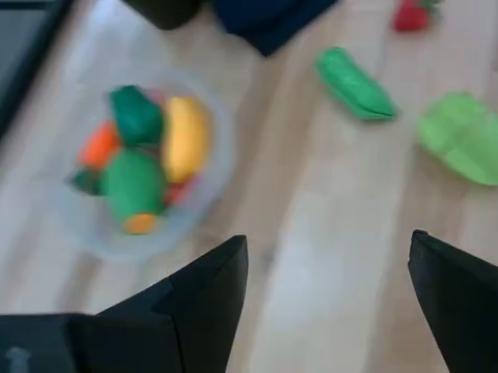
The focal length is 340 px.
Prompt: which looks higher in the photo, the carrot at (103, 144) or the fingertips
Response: the carrot at (103, 144)

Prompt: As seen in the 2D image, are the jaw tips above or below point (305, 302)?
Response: above

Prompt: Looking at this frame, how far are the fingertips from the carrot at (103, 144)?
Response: approx. 0.297 metres

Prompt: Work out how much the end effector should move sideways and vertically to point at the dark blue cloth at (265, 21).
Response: 0.042 metres left; 0.102 metres up

